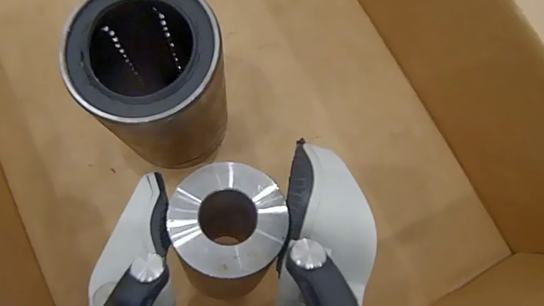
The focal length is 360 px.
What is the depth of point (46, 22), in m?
0.19
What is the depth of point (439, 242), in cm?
16.4
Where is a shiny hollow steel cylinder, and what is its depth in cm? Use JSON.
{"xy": [140, 56], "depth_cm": 13.0}
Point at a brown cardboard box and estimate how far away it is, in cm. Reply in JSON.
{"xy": [430, 0], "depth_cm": 14.4}
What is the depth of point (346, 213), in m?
0.10
